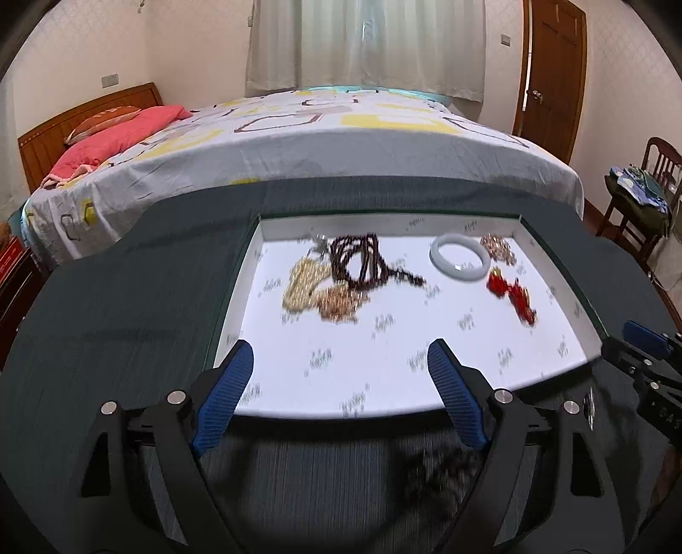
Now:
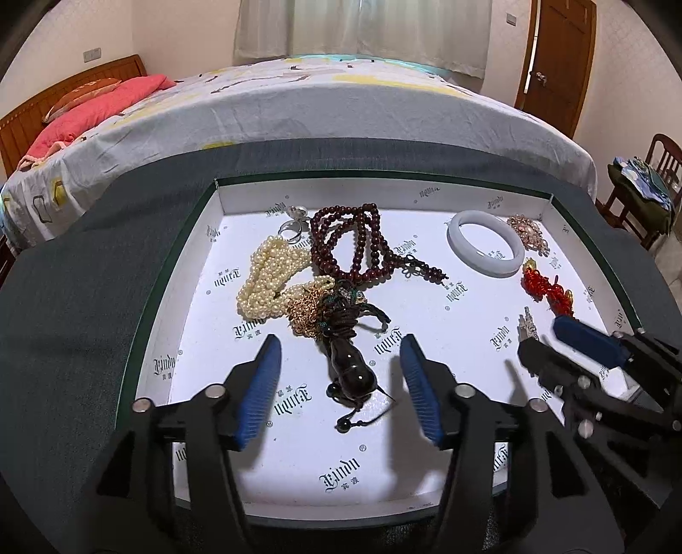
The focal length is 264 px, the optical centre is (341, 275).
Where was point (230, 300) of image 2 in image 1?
[276, 299]
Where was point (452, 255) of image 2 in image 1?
[432, 267]
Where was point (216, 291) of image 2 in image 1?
[264, 294]
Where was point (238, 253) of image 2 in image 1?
[279, 269]
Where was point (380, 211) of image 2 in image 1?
[379, 238]
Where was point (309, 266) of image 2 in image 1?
[330, 276]
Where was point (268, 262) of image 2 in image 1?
[303, 274]
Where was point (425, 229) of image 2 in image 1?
[413, 250]
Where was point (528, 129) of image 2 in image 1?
[513, 156]
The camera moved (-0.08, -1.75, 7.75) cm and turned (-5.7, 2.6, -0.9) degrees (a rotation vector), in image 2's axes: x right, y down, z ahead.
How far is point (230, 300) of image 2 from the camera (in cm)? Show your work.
Match in image 1: (276, 299)
Lens distortion: too large to triangulate
Depth ≈ 15.2 cm
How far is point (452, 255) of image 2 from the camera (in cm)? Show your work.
Match in image 1: (432, 267)
Lens distortion: too large to triangulate
Depth ≈ 18.3 cm
